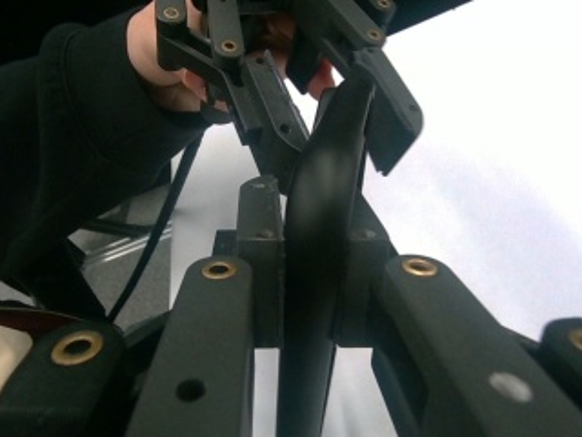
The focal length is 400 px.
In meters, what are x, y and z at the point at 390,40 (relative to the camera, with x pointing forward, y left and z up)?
(0.478, -0.117, 0.212)

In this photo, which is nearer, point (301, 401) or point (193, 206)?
point (301, 401)

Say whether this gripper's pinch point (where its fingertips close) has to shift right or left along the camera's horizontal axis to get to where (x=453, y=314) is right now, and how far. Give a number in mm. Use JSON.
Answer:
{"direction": "right", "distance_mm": 24}

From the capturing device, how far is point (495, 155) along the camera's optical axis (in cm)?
30.9

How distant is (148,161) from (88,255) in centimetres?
139.5

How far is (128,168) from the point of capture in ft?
0.922

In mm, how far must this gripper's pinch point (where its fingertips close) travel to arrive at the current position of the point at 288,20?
117

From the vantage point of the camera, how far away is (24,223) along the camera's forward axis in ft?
0.985

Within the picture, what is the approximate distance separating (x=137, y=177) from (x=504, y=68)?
1.121ft

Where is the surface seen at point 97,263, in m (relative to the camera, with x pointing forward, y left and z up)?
(1.441, 0.728, -0.168)

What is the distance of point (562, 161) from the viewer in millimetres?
287

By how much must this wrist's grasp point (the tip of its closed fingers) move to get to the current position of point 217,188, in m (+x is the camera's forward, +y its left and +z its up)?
(0.281, 0.076, 0.037)

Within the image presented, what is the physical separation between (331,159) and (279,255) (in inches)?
0.86

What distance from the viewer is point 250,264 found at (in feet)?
0.264

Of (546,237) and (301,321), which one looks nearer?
(301,321)

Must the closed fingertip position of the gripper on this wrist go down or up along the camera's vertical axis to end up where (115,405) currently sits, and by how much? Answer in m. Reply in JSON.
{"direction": "down", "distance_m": 0.020}

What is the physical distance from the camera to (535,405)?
0.153 feet

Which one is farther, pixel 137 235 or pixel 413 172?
pixel 137 235

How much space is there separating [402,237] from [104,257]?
4.621ft

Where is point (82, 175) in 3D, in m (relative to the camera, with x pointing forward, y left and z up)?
(0.276, 0.150, 0.031)

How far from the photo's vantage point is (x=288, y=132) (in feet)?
0.376

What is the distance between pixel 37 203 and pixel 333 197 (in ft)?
0.949

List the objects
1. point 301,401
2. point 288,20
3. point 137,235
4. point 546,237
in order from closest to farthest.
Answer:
point 301,401, point 288,20, point 546,237, point 137,235

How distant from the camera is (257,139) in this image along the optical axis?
12.3 cm

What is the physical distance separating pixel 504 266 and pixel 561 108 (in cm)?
15.8

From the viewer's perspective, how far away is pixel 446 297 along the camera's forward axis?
0.068 metres

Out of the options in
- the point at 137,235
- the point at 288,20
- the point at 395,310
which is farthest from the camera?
the point at 137,235
